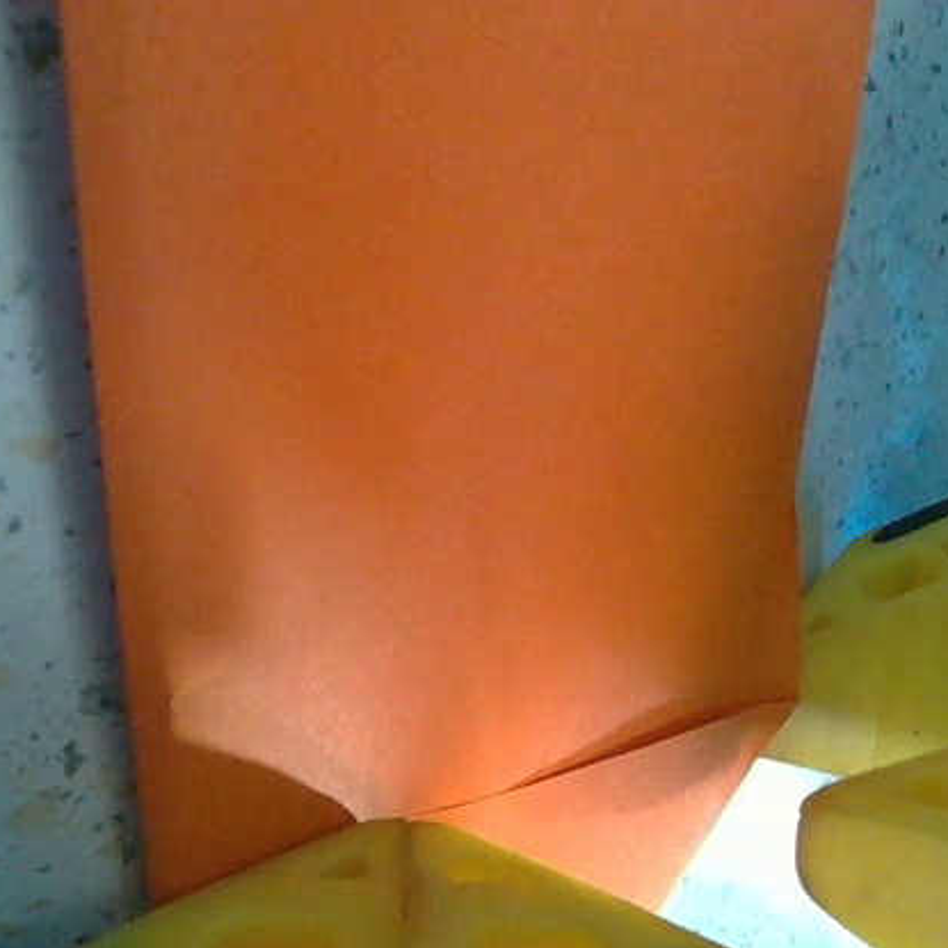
<question>left/right distance from the fingertips to the creased orange paper sheet located at (462, 275)
(Unit: inches) Return JSON. Count left as positive.</question>
<answer>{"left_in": -0.2}</answer>
<question>Along the tool's pointing axis, how far past the tip is the creased orange paper sheet located at (462, 275) in inches? Return JSON.</question>
<answer>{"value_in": 0.7}</answer>
<question>From the camera's perspective on the wrist, up or down to point at the creased orange paper sheet located at (462, 275)? Return JSON.</question>
<answer>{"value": "up"}</answer>
